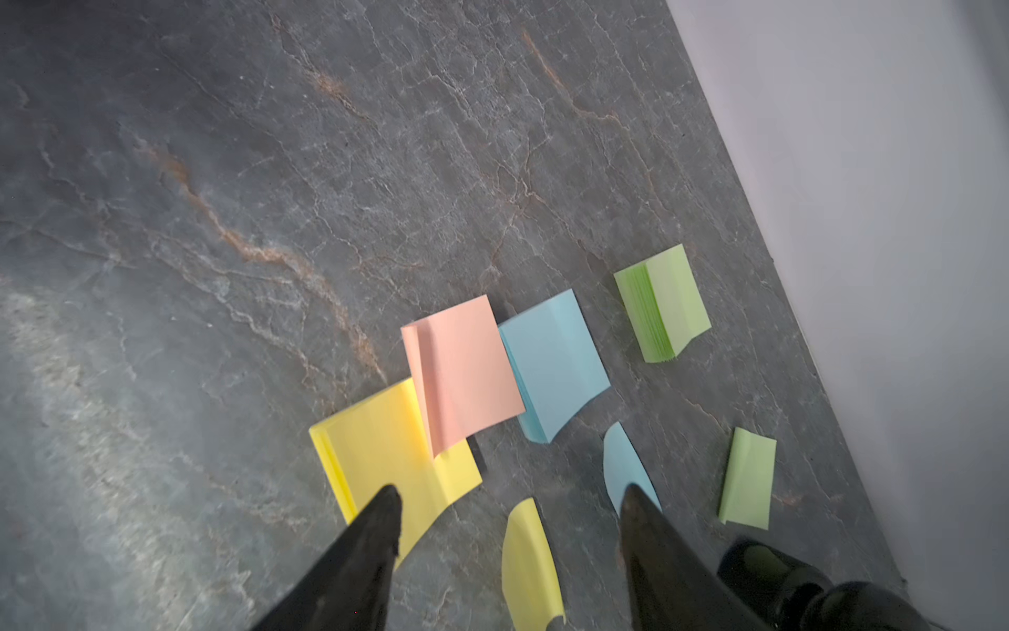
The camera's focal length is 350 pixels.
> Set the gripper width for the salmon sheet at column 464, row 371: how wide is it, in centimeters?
Around 6.2 cm.
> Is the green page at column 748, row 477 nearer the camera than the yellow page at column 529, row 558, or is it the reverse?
The yellow page.
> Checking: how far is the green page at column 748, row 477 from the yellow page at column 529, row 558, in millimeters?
Around 219 mm.
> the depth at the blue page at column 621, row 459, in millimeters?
Around 277 mm.
